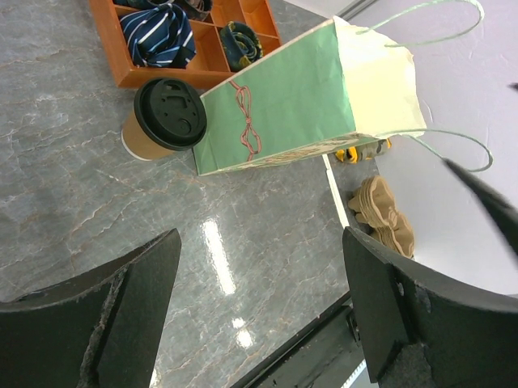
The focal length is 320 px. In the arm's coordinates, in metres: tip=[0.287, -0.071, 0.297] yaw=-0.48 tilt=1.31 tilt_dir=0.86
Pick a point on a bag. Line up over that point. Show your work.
Bag: pixel (333, 90)
Where the gripper would land: (94, 278)
Offset right in the image ≈ 0.123 m
Offset up in the image ≈ 0.165 m
Image right, in the arm's axes = (cos(yaw), sin(yaw)) = (cos(-0.48), sin(-0.48)) = (0.887, -0.462)
Image up, in the arm's axes = (-sin(yaw), cos(yaw)) = (0.462, 0.887)
Move = offset right * image right + offset up * image up = 0.123 * (0.887, -0.462) + 0.165 * (0.462, 0.887) = (0.185, 0.090) m
Target = tip + move = (0.287, -0.071) + (0.185, 0.090) = (0.472, 0.019) m
Distance to move = sqrt(0.185^2 + 0.090^2) = 0.206 m
Already lined up (within 0.02 m)? 0.206 >= 0.02, so no
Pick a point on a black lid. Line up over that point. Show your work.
Black lid: pixel (170, 111)
Where the gripper would land: (94, 278)
Offset right in the image ≈ 0.024 m
Offset up in the image ≈ 0.177 m
Image right, in the arm's axes = (cos(yaw), sin(yaw)) = (cos(-0.48), sin(-0.48)) = (0.887, -0.462)
Image up, in the arm's axes = (-sin(yaw), cos(yaw)) = (0.462, 0.887)
Move = offset right * image right + offset up * image up = 0.024 * (0.887, -0.462) + 0.177 * (0.462, 0.887) = (0.103, 0.146) m
Target = tip + move = (0.287, -0.071) + (0.103, 0.146) = (0.390, 0.075) m
Distance to move = sqrt(0.103^2 + 0.146^2) = 0.179 m
Already lined up (within 0.02 m)? 0.179 >= 0.02, so no
